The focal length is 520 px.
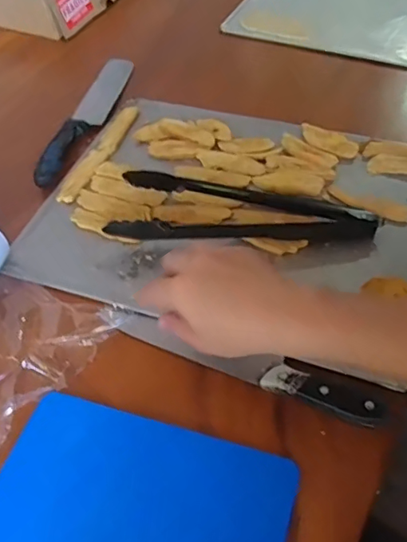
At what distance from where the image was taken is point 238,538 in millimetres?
406

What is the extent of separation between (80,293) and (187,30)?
1.767ft

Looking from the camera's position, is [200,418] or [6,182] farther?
[6,182]

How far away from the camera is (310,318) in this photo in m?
0.37

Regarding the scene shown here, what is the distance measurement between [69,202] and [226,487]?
37.9 centimetres

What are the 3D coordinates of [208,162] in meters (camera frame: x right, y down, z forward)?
(0.007, -0.137, 0.657)

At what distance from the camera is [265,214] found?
0.59m

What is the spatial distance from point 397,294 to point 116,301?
279 mm

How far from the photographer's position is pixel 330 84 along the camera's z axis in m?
0.73

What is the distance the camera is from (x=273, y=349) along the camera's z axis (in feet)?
1.24

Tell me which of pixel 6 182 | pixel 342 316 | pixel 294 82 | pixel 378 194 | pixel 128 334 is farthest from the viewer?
pixel 6 182

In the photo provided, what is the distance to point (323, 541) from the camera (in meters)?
0.39

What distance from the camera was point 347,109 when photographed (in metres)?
0.73

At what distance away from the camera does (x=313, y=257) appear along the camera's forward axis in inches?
22.05

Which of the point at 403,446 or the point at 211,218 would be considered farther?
the point at 403,446

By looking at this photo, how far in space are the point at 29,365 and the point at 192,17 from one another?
0.68 meters

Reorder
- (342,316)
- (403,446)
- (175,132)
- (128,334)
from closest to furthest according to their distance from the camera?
(342,316), (128,334), (175,132), (403,446)

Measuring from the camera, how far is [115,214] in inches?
24.27

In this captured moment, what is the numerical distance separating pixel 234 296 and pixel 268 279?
0.03 metres

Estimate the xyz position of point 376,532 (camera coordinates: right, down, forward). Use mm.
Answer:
(190, 287, 571)

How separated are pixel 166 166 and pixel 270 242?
18.2 centimetres

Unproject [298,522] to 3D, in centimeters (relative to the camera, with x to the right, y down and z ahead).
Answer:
(7.3, 19.5, 40.5)
